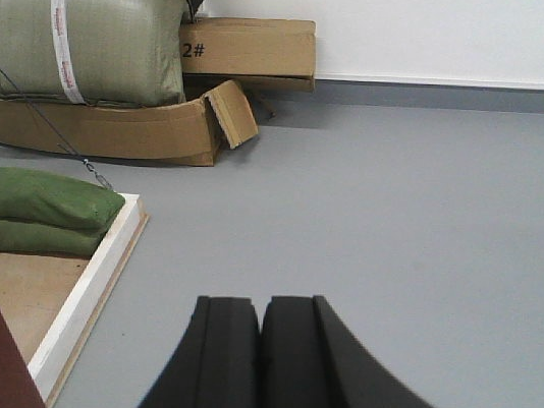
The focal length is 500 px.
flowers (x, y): not in this picture
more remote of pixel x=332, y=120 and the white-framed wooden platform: pixel x=332, y=120
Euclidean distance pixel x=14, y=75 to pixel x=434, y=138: 1.50 meters
